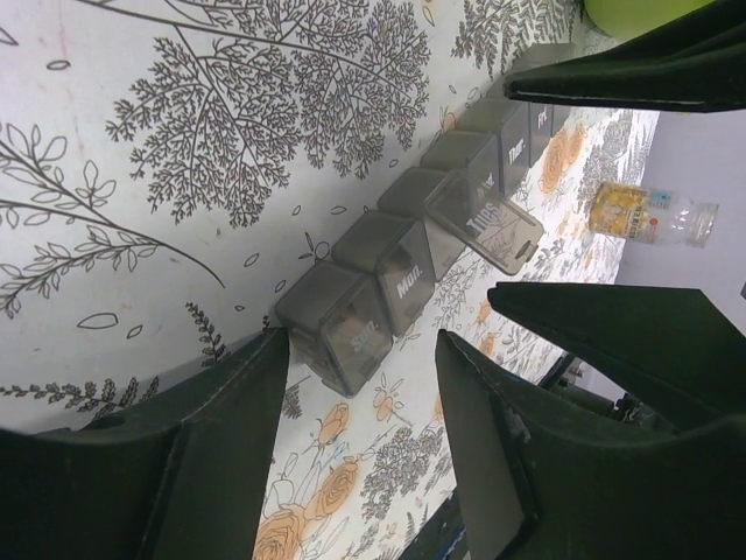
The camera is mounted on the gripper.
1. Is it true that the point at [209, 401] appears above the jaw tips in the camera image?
Nope.
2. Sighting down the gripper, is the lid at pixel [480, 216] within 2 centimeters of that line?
Nope.
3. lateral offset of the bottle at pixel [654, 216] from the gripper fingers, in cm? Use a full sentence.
The lateral move that lines the hand up with the bottle at pixel [654, 216] is 26.1 centimeters right.
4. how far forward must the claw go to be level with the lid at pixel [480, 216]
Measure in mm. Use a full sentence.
Along the tool axis, the lid at pixel [480, 216] sits beyond the tool tip by 44 millimeters.
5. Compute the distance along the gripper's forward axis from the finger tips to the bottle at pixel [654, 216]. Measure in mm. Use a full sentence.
Only counting the approach direction, the bottle at pixel [654, 216] is forward of the fingertip plane by 227 millimeters.
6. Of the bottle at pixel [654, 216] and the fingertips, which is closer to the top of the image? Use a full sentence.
The bottle at pixel [654, 216] is closer to the top edge than the fingertips.
